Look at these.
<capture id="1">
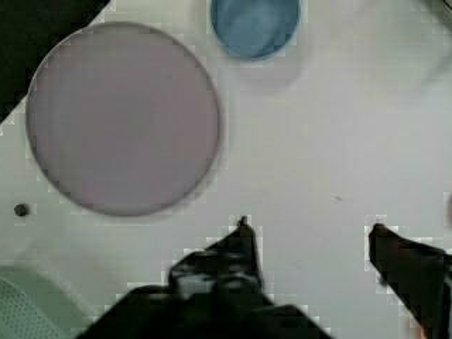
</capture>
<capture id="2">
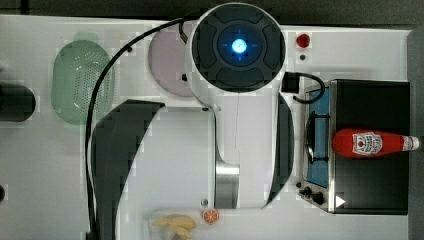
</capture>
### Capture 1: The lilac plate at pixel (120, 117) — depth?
0.516 meters

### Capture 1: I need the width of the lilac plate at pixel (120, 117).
0.225 meters

